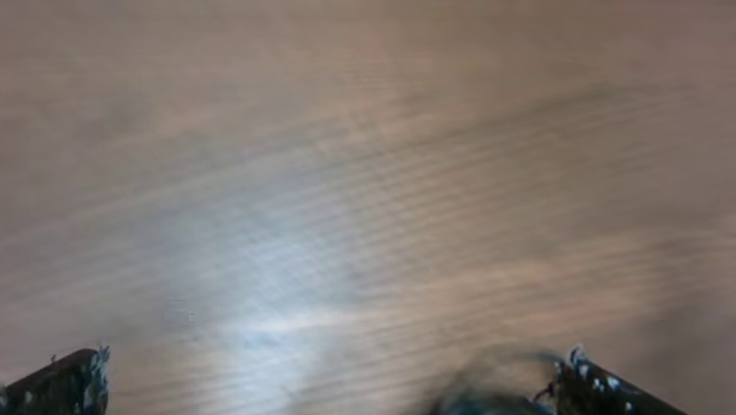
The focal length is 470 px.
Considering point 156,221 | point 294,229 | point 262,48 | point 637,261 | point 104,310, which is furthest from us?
point 637,261

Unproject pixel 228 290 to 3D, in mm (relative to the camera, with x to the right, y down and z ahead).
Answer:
(-72, 42, 235)

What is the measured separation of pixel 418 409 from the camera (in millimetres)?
250

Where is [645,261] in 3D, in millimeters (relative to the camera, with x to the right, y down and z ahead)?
(196, 38, 341)

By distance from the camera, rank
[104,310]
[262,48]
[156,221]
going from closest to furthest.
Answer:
[104,310] → [156,221] → [262,48]

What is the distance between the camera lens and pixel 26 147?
0.726ft

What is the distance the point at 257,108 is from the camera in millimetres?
272

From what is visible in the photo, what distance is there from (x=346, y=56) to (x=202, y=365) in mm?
205

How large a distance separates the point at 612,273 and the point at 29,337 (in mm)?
343

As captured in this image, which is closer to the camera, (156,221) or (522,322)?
(156,221)

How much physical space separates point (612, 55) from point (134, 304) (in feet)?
1.321

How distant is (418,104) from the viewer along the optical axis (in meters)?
0.314

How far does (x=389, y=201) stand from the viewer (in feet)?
0.931

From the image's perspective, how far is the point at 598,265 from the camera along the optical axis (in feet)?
1.063

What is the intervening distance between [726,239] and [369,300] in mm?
301

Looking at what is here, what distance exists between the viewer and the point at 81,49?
0.809ft

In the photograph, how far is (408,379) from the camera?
253 millimetres

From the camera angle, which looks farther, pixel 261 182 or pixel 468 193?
pixel 468 193

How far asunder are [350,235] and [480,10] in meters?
0.214

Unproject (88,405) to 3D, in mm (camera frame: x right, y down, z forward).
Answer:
(-54, 38, 86)

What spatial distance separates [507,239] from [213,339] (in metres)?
0.188

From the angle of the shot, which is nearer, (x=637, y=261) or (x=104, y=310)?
(x=104, y=310)

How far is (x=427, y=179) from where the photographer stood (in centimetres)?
29.8
